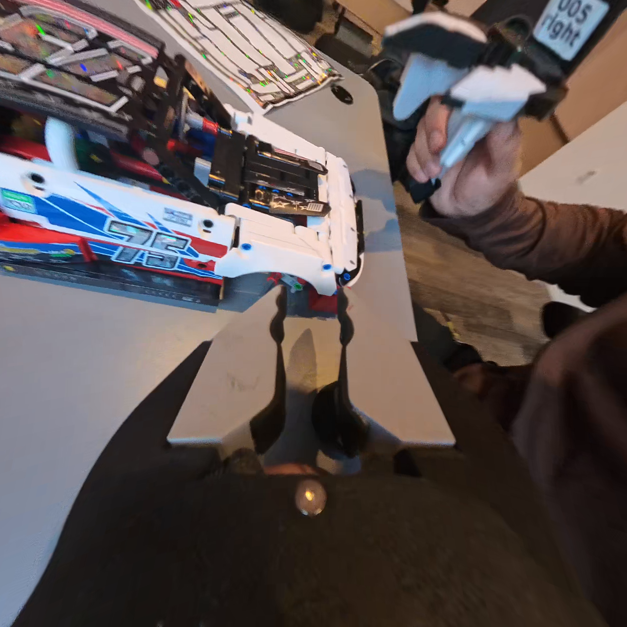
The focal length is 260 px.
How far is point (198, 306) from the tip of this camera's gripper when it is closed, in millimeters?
71

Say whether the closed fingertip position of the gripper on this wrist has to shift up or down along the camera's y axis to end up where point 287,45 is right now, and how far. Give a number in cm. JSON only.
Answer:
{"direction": "up", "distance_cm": 31.0}

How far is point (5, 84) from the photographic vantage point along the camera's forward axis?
0.293 feet

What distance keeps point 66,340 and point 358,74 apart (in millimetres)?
501

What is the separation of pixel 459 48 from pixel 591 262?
0.972ft

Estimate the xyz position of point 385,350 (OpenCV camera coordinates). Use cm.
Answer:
(2.5, 1.3, 9.0)

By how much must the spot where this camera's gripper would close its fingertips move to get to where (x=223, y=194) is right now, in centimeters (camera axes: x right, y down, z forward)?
(-4.6, -4.7, -1.6)

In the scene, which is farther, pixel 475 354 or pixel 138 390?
pixel 475 354

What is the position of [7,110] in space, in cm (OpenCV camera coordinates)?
(-12.4, -8.2, 10.6)

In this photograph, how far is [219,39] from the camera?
27.0 centimetres

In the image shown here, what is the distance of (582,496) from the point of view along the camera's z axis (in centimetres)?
18.9

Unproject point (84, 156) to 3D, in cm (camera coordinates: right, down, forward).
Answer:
(-10.3, -7.0, 11.8)

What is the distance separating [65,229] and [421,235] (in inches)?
66.22

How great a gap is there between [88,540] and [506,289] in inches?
86.23

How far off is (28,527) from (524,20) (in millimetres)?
1144

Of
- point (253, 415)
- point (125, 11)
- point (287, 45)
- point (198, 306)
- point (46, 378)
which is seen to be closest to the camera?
point (253, 415)

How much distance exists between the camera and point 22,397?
0.113m

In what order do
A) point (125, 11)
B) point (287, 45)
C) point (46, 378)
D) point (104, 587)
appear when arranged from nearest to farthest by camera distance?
point (104, 587), point (46, 378), point (125, 11), point (287, 45)

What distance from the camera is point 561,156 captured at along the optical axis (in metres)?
2.241

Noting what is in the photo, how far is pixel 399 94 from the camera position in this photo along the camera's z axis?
7.87 inches

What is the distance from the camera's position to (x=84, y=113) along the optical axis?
9.7 cm

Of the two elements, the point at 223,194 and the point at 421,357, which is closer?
the point at 421,357

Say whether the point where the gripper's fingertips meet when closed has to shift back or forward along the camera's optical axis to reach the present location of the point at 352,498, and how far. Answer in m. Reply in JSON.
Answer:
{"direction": "back", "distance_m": 0.103}

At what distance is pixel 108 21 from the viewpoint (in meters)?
0.119

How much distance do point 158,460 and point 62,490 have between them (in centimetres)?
9.2

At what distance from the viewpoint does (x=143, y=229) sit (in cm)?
12.3

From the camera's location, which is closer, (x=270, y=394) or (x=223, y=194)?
(x=270, y=394)
